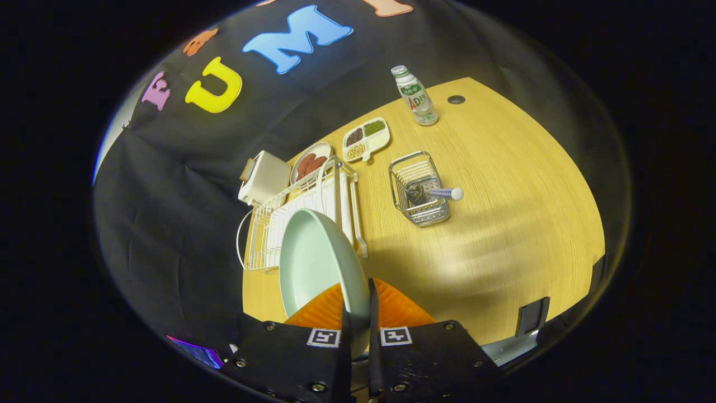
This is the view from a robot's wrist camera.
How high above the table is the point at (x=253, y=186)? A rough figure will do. 157 mm.
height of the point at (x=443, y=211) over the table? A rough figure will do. 25 mm.
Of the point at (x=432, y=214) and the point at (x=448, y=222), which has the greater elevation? The point at (x=432, y=214).
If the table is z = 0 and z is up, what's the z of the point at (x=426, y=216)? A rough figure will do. 25 mm.
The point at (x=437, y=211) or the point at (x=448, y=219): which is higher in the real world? The point at (x=437, y=211).
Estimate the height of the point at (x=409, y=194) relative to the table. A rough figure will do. 19 mm.
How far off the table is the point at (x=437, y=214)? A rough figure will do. 24 mm.
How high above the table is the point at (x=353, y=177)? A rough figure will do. 17 mm.
